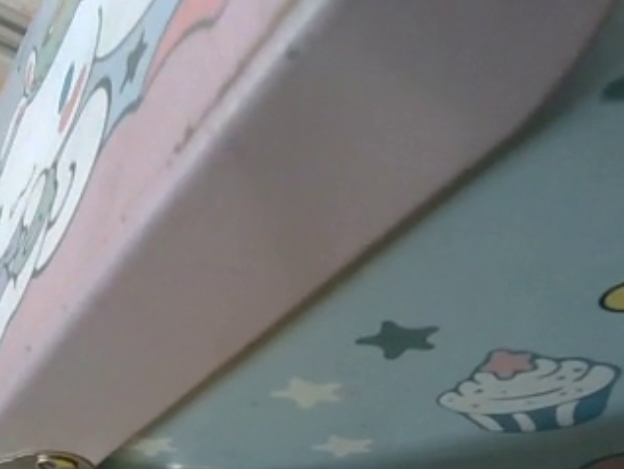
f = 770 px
which is nearer, the spot at pixel (360, 136) or the spot at pixel (577, 346)
Answer:
The spot at pixel (360, 136)
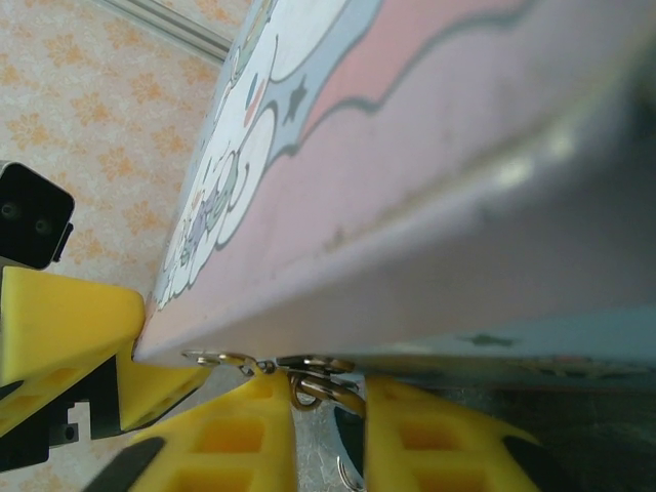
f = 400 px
which is nearer, the spot at pixel (312, 378) or the spot at pixel (393, 448)
Answer:
The spot at pixel (393, 448)
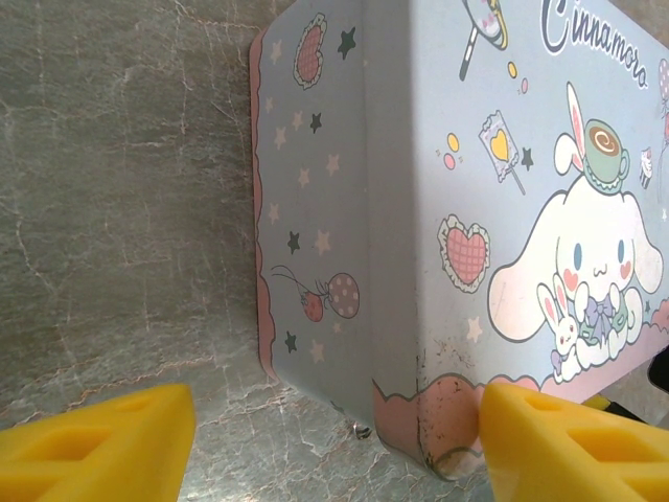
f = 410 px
which is nearer, the spot at pixel (36, 470) or the spot at pixel (365, 346)
Answer:
The spot at pixel (36, 470)
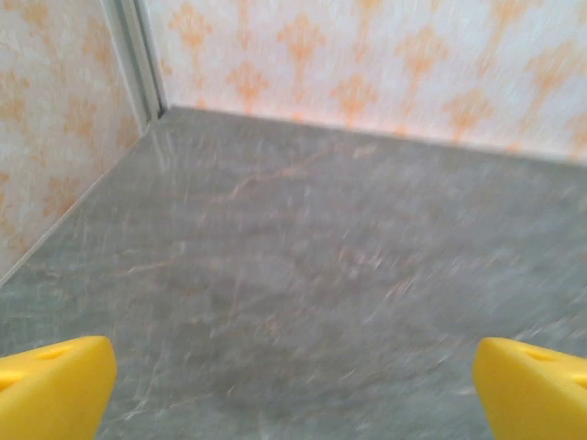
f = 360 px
which is nearer, the spot at pixel (302, 174) or the spot at pixel (528, 296)
Answer:
The spot at pixel (528, 296)
